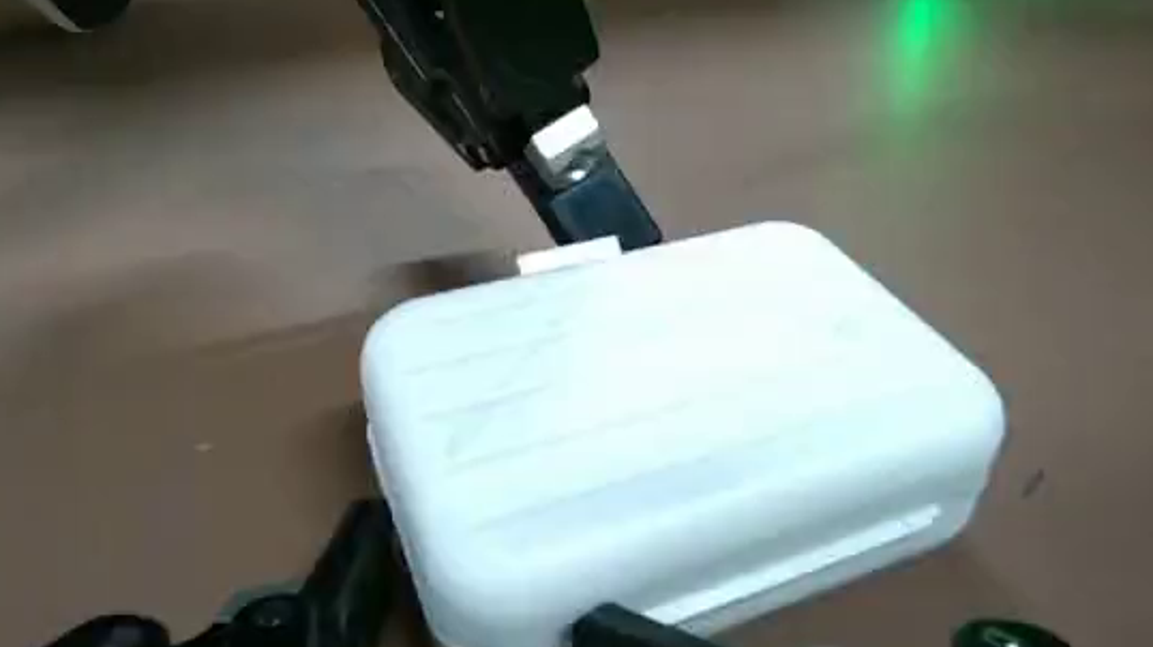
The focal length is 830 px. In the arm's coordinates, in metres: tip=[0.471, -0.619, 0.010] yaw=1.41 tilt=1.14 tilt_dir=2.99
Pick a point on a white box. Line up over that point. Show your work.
White box: at (697, 433)
Spot straight below the gripper: (497, 544)
Gap right in the image ≈ 0.034 m
Gap up in the image ≈ -0.005 m, after correcting for the viewing angle (in raw pixels, the point is above the landing spot)
Image right, in the arm's axes = (cos(yaw), sin(yaw)) = (cos(1.41), sin(1.41)) = (0.160, 0.987)
Image up, in the arm's axes = (-sin(yaw), cos(yaw)) = (-0.987, 0.160)
Move = gap right × image right + gap up × image up = 0.034 × (0.160, 0.987) + (-0.005) × (-0.987, 0.160) = (0.010, 0.033) m
New position = tip + move = (0.471, -0.619) + (0.010, 0.033) = (0.481, -0.586) m
Length of the move = √(0.010² + 0.033²) = 0.034 m
Lined up to begin with (within 0.02 m)? 0.034 ≥ 0.02, so no
